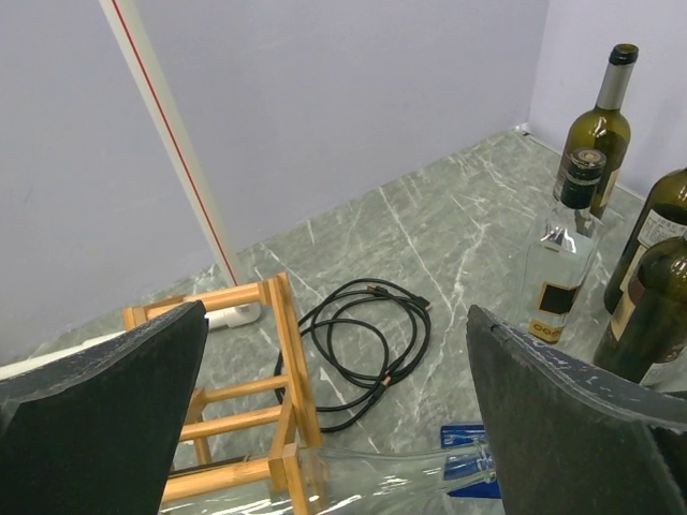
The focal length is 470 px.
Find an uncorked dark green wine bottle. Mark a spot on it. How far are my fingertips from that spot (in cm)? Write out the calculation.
Where the fingertips would meet: pixel (335, 315), depth ≈ 14.9 cm
Uncorked dark green wine bottle: pixel (600, 129), depth ≈ 57.2 cm
Forward = object depth − fingertip depth = 57.2 − 14.9 = 42.3 cm
Right of the fingertips ≈ 31.3 cm
Down from the fingertips ≈ -18.1 cm
Total distance = √(forward² + right² + down²) = √(42.3² + 31.3² + (-18.1)²) = 55.6 cm
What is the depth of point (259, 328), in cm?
65.7
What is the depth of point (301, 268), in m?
0.731
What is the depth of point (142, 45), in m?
0.388
